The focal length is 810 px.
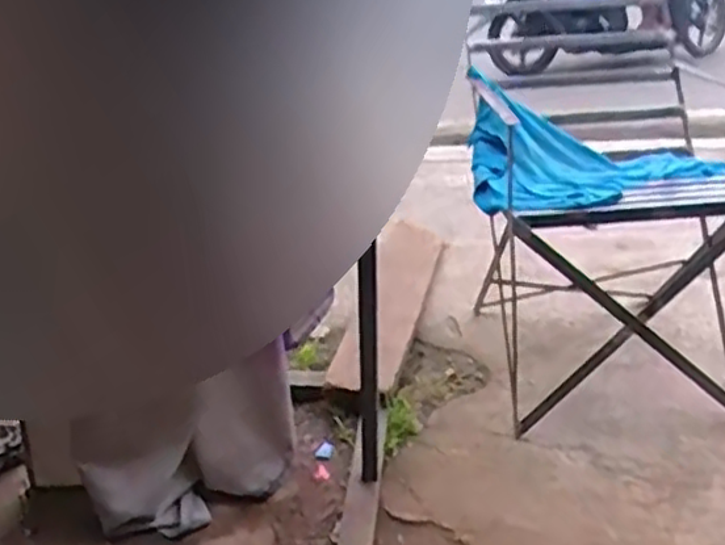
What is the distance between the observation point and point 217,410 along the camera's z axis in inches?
50.63

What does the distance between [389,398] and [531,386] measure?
0.297 meters

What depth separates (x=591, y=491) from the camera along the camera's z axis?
4.332ft

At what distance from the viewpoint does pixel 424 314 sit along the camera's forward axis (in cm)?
189.3

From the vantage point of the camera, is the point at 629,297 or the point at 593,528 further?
the point at 629,297

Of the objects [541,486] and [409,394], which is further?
[409,394]

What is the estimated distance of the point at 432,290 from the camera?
6.305ft

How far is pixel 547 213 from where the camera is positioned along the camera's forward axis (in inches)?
50.93

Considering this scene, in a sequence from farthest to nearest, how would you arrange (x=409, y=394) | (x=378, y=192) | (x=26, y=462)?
(x=409, y=394) > (x=26, y=462) > (x=378, y=192)

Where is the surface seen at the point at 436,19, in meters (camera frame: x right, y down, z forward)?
(0.089, -0.303, 0.960)

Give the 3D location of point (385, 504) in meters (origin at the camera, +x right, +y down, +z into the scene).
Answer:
(0.037, 0.374, 1.309)

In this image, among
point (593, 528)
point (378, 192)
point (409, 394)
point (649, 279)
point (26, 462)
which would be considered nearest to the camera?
point (378, 192)

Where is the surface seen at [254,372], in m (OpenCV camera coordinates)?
(-0.169, 0.156, 1.271)

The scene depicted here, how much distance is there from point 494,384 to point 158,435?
68.3 centimetres

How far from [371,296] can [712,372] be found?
3.059ft

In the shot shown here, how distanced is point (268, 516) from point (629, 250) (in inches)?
51.03

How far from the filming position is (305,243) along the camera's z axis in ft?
2.896

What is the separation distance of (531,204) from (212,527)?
732mm

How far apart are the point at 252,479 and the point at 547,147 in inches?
30.19

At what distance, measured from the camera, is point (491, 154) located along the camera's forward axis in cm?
150.0

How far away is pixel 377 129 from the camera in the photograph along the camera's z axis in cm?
95.0

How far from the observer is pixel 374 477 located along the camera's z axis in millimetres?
1339

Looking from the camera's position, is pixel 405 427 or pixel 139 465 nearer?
pixel 139 465
